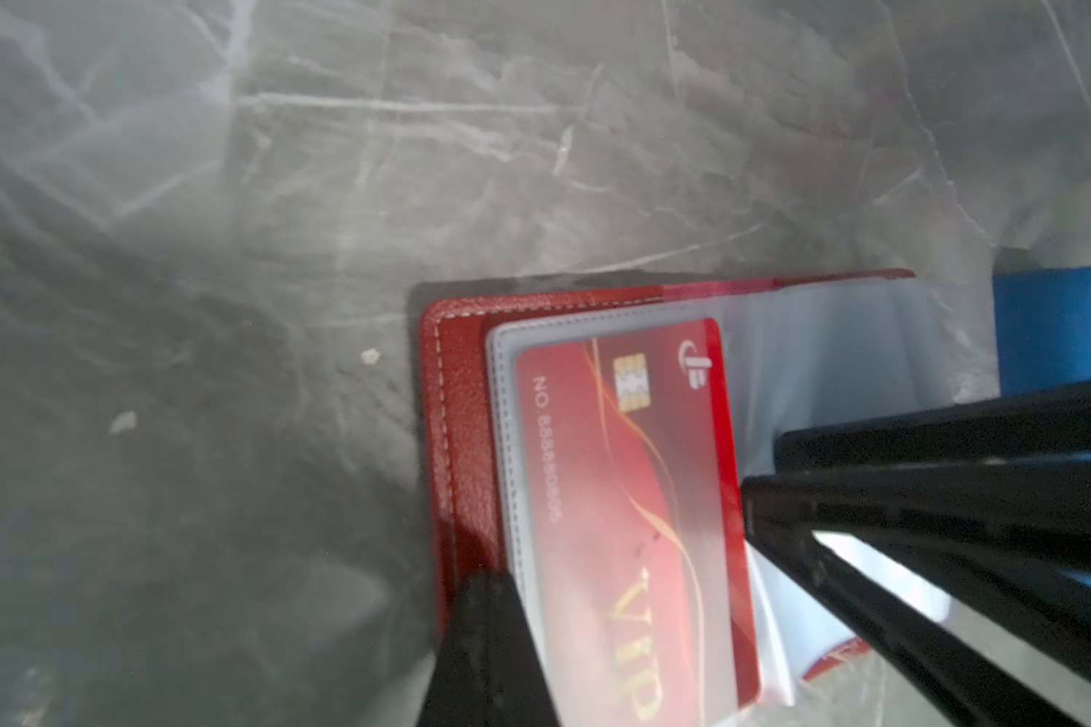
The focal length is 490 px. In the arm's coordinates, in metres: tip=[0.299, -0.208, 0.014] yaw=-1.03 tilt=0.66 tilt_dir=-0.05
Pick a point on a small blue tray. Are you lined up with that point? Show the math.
Small blue tray: at (1046, 333)
Going straight down, the gripper lands at: (480, 590)
Gap right in the image ≈ 0.214 m
Gap up in the image ≈ 0.052 m
Image right, in the arm's axes = (cos(yaw), sin(yaw)) = (cos(-1.03), sin(-1.03)) = (0.515, -0.857)
Image up, in the arm's axes = (-sin(yaw), cos(yaw)) = (0.857, 0.515)
Move = gap right * image right + gap up * image up = 0.214 * (0.515, -0.857) + 0.052 * (0.857, 0.515) = (0.155, -0.157) m
Goal = tip + move = (0.299, -0.208) + (0.155, -0.157) = (0.454, -0.365) m
Distance to move = sqrt(0.155^2 + (-0.157)^2) = 0.221 m
Lined up (within 0.02 m)? 0.221 >= 0.02, so no
